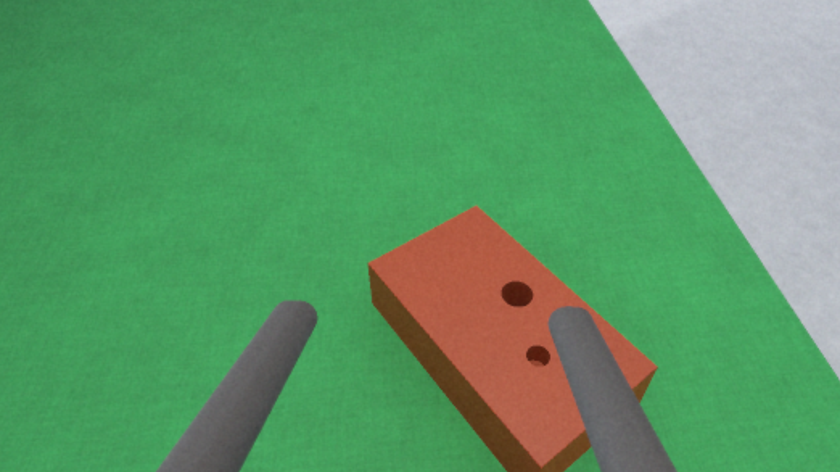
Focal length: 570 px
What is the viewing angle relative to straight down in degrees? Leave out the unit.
43
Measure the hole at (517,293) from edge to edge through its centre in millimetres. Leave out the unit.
22
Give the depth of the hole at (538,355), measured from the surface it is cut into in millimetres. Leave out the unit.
18
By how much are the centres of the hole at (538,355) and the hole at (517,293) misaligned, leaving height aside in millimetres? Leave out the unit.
48
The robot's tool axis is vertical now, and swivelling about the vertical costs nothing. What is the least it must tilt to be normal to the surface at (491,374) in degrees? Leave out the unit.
0
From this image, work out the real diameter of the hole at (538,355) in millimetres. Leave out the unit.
15
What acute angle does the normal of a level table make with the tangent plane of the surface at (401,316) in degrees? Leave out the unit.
1
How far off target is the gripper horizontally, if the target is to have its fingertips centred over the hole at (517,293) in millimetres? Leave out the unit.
154
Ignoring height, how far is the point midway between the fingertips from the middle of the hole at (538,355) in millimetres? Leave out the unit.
116
